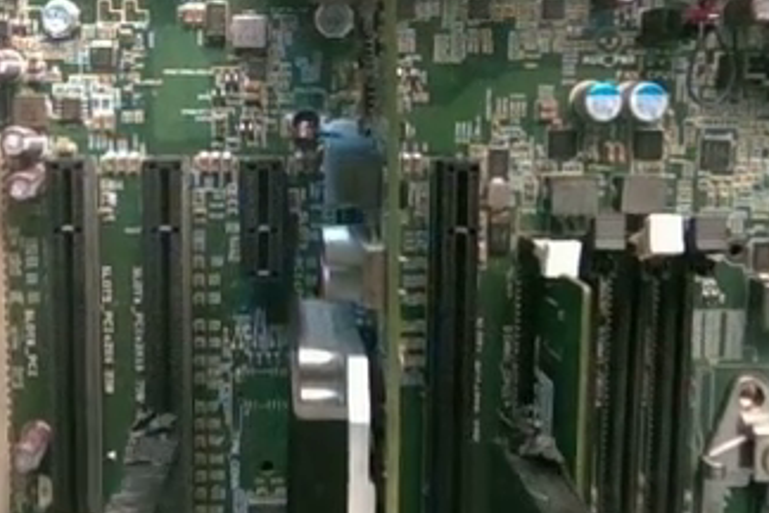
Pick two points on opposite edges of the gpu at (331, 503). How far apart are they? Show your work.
True size ≈ 1.3 cm
Opposite edges: (287, 503), (375, 504)
Apparent size = √((375 − 287)² + (504 − 503)²) = 88 px
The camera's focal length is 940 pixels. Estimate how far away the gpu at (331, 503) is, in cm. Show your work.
Depth = focal length × true size / apparent size = 940 × 1.3 / 88 = 13.9 cm
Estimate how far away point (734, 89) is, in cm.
20.1
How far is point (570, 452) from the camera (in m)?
0.18
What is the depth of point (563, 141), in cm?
20.1
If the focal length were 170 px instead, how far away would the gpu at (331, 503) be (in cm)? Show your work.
Depth = focal length × true size / apparent size = 170 × 1.3 / 88 = 2.5 cm
